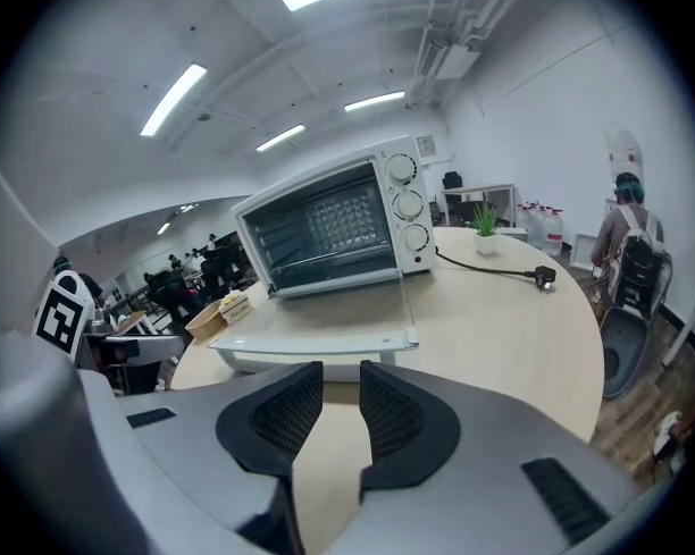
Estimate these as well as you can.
Query: Can you tell how far the point at (487, 278) is from the camera?
1: 571 millimeters
2: 2485 millimeters
3: 1191 millimeters
4: 274 millimeters
Result: 4: 274 millimeters
Query: What distance separates the handle near (313, 347) from the camera?
1: 318 millimeters
2: 181 millimeters
Result: 2: 181 millimeters
Query: Estimate the distance between the camera and the point at (292, 159).
1: 4143 millimeters
2: 1893 millimeters
3: 19855 millimeters
4: 9070 millimeters
Result: 1: 4143 millimeters
Query: Find the depth of the point at (466, 154).
1: 13327 millimeters
2: 4914 millimeters
3: 8092 millimeters
4: 2984 millimeters
Result: 4: 2984 millimeters
Query: Camera-to-point at (262, 349) range?
1: 340 millimeters
2: 196 millimeters
Result: 2: 196 millimeters
Query: Distance of the point at (287, 283) from the lens?
1: 308 millimeters
2: 658 millimeters
3: 450 millimeters
Result: 3: 450 millimeters
